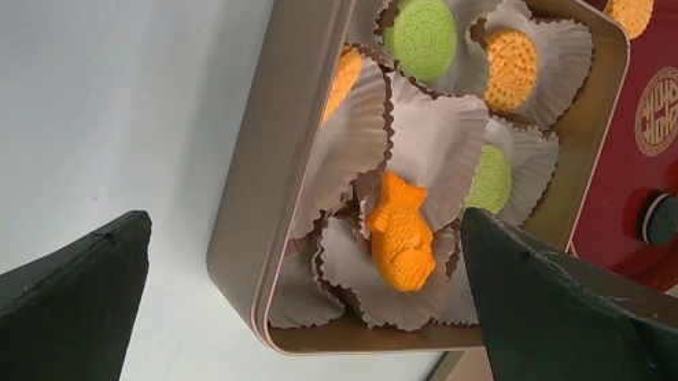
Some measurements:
Q: Is it left or right that the dimpled orange-tan round located at (512, 50) needs to move in order to be horizontally centred in the image? Answer in JSON.
A: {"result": "left"}
Q: Would the green embossed round located at (420, 37) require a move to the left to line up with the stationary gripper? Answer in JSON.
A: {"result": true}
